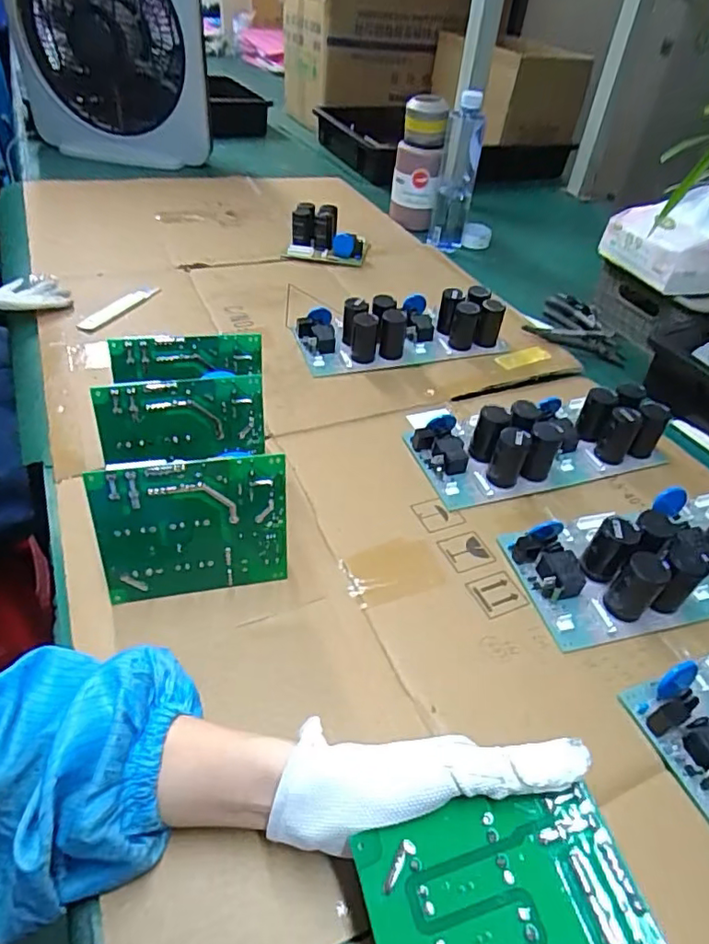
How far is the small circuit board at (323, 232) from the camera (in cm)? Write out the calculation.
Endpoints: (286, 248), (368, 248)
True size: about 12.7 cm
Size in the image = 368 - 286 = 82 px
Focal length: about 570 px
Distance from the camera = focal length * true size / size in the image = 570 * 12.7 / 82 = 88.3 cm
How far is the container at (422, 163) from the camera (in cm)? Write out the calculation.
Endpoints: (430, 93), (407, 230)
True size: about 24.4 cm
Size in the image = sqrt((430 - 407)^2 + (230 - 93)^2) = 139 px
Distance from the camera = focal length * true size / size in the image = 570 * 24.4 / 139 = 100.1 cm
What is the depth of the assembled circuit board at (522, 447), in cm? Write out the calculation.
Endpoints: (419, 464), (669, 412)
True size: about 26.1 cm
Size in the image = sqrt((669 - 419)^2 + (464 - 412)^2) = 255 px
Distance from the camera = focal length * true size / size in the image = 570 * 26.1 / 255 = 58.3 cm
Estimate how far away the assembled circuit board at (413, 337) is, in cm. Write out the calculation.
Endpoints: (294, 337), (505, 311)
True size: about 26.3 cm
Size in the image = sqrt((505 - 294)^2 + (337 - 311)^2) = 213 px
Distance from the camera = focal length * true size / size in the image = 570 * 26.3 / 213 = 70.4 cm
